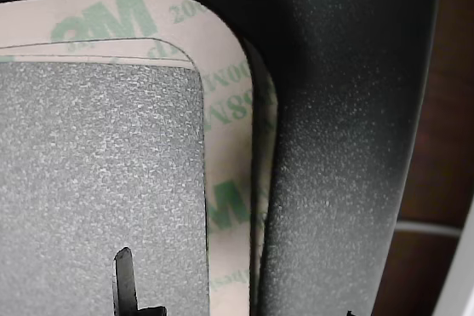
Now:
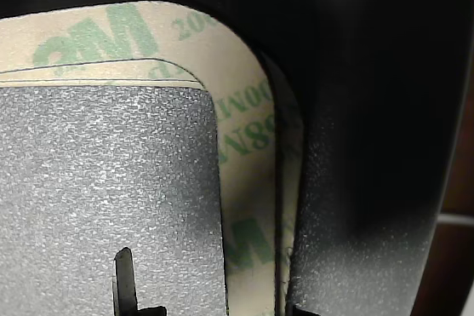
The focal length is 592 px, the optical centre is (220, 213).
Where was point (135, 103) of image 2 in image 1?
[135, 81]
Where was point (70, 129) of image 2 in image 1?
[77, 103]
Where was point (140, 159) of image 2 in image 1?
[137, 132]
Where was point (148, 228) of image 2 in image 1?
[141, 197]
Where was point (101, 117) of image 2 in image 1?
[105, 92]
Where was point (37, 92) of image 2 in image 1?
[49, 68]
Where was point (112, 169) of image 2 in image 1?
[112, 139]
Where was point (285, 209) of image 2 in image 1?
[260, 176]
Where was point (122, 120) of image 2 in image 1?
[123, 96]
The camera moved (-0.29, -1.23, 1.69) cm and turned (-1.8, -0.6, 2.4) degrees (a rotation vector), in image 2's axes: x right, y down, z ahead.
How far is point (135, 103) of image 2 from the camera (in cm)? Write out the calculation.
Match in image 1: (135, 81)
Lens distortion: too large to triangulate
Estimated depth ≈ 12.2 cm
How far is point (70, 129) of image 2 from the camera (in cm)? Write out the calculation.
Match in image 1: (77, 103)
Lens distortion: too large to triangulate
Estimated depth ≈ 12.6 cm
